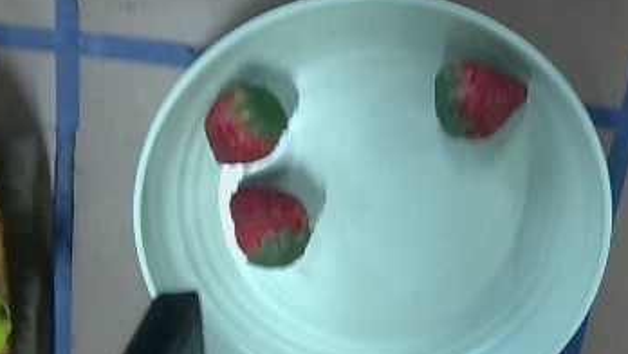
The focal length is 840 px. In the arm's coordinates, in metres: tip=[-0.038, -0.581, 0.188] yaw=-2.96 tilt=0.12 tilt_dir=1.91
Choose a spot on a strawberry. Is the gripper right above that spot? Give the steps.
Strawberry: at (477, 98)
Where the gripper would land: (422, 46)
Offset right in the image: about 0.021 m
Offset up in the image: about -0.018 m
Image right, in the arm's axes = (cos(yaw), sin(yaw)) = (cos(-2.96), sin(-2.96)) = (-0.984, -0.181)
Image up, in the arm's axes = (-sin(yaw), cos(yaw)) = (0.181, -0.984)
Move = offset right * image right + offset up * image up = 0.021 * (-0.984, -0.181) + (-0.018) * (0.181, -0.984) = (-0.024, 0.014) m
Goal = tip + move = (-0.038, -0.581) + (-0.024, 0.014) = (-0.062, -0.567) m
Distance to move = sqrt((-0.024)^2 + 0.014^2) = 0.028 m
Lined up (within 0.02 m)? 0.028 >= 0.02, so no
